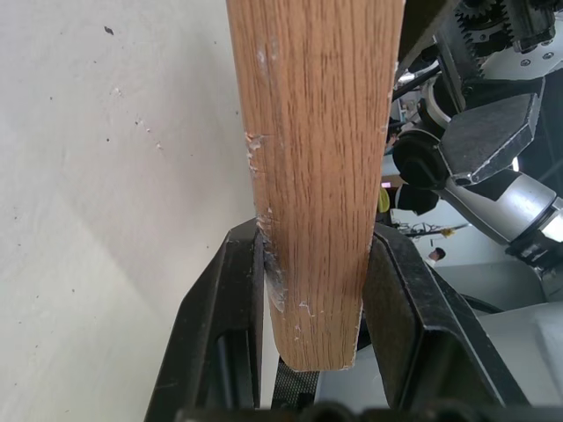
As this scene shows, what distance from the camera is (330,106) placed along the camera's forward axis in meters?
0.071

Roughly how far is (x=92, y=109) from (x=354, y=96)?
0.342 feet

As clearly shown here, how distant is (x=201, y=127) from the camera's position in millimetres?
196

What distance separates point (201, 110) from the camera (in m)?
0.198

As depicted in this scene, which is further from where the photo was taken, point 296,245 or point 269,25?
point 296,245

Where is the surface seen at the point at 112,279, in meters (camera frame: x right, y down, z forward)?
(-0.063, 0.025, 0.128)

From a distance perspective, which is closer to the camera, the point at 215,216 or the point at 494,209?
the point at 215,216

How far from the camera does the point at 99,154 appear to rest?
130 mm

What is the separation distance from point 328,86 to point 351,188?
23 mm

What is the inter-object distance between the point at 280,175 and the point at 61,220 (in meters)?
0.080

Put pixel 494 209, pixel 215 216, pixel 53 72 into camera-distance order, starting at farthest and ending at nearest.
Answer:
1. pixel 494 209
2. pixel 215 216
3. pixel 53 72

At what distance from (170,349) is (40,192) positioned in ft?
0.252

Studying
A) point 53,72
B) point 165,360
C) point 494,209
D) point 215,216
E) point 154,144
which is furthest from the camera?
point 494,209

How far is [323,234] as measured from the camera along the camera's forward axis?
0.276 feet

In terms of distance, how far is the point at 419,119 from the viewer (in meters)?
0.304

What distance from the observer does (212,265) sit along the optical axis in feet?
0.261

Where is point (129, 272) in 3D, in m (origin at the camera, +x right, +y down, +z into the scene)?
(-0.060, 0.024, 0.136)

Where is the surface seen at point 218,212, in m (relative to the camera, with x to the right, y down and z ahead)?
(-0.037, 0.000, 0.205)

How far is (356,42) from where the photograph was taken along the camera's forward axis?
0.213 ft

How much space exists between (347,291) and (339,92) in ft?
0.176

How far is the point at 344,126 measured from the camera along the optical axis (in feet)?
0.239

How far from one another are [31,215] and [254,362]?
0.084m
